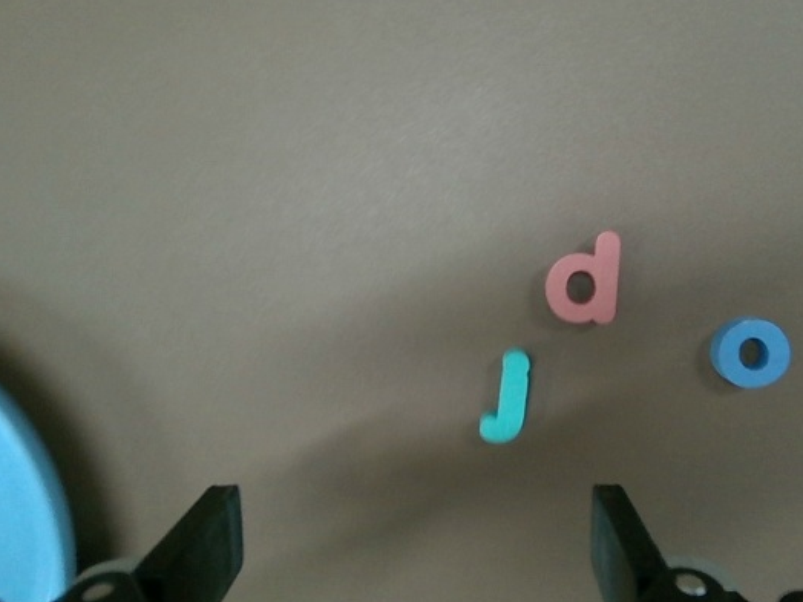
The end effector reaches the blue plate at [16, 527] with its fingertips after moving 15.2 cm left, 3.6 cm down and 4.9 cm forward.
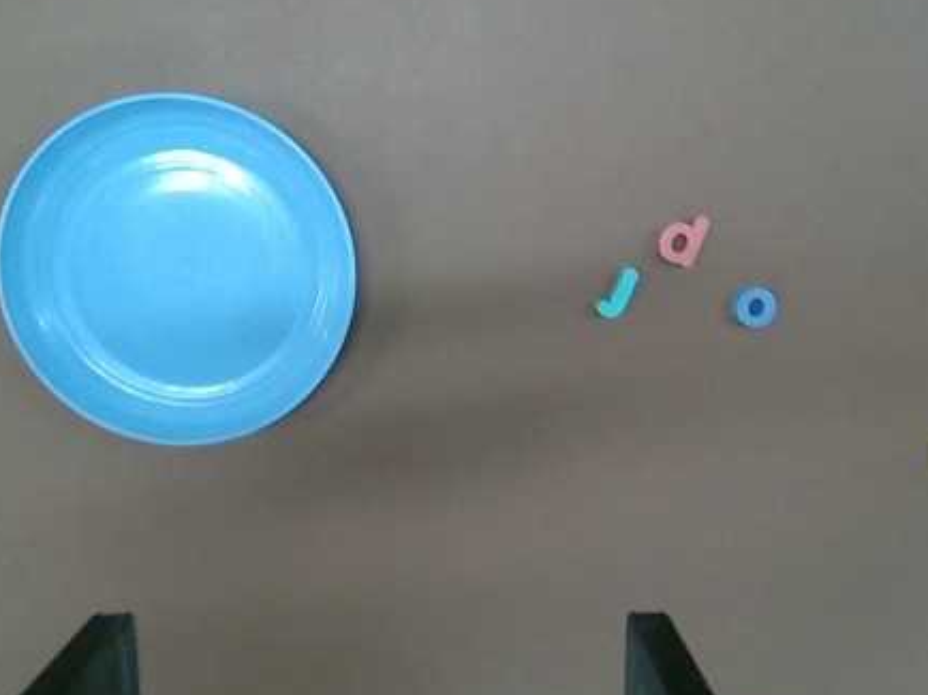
The end effector reaches the blue plate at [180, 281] with its fingertips after moving 13.8 cm left, 5.5 cm up and 32.1 cm forward.
